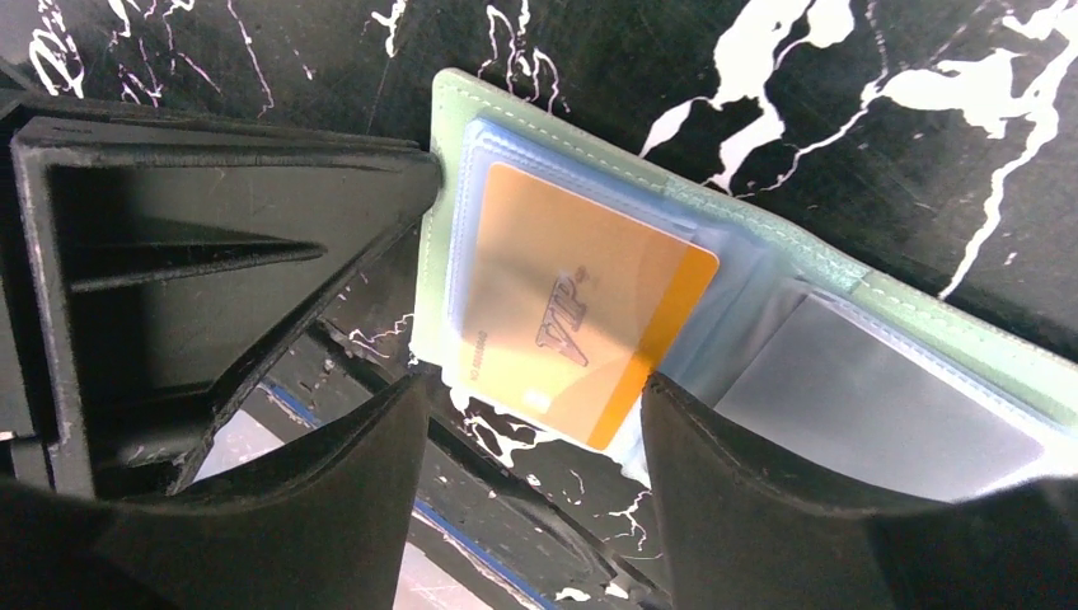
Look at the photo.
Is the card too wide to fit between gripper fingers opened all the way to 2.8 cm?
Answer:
yes
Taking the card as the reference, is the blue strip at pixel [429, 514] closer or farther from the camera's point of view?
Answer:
farther
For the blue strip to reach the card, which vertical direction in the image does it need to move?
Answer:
up
